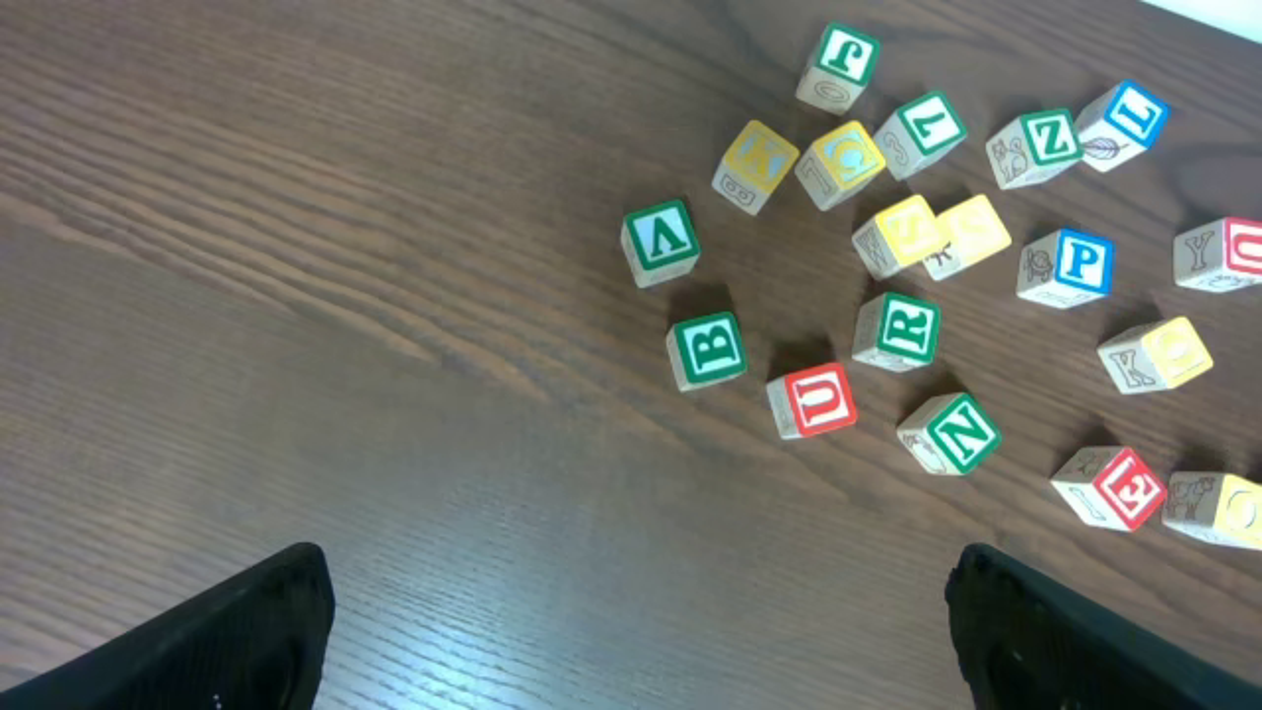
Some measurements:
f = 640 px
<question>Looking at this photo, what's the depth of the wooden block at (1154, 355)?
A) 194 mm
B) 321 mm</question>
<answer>B</answer>
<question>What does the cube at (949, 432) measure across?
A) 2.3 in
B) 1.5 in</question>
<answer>B</answer>
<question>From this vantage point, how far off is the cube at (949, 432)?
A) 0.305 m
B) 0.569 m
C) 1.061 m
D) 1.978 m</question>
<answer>A</answer>
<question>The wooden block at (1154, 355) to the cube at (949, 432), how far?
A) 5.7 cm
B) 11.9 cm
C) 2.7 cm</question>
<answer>B</answer>
